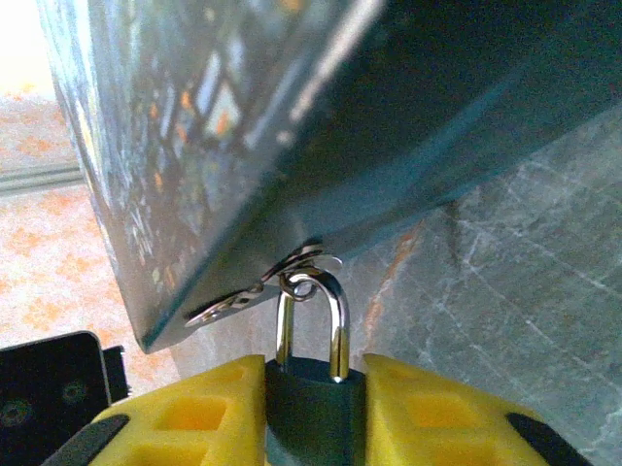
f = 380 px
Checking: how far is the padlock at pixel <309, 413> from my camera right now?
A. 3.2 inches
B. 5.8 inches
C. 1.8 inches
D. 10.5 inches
A
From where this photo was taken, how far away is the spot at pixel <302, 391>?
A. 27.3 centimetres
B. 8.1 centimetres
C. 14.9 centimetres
B
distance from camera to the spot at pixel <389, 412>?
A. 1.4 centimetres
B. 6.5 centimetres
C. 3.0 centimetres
B
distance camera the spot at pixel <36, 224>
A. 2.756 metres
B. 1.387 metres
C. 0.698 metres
C
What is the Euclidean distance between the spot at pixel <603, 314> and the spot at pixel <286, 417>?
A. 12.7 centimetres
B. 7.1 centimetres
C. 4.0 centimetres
B
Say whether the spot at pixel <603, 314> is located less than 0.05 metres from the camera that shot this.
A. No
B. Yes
A
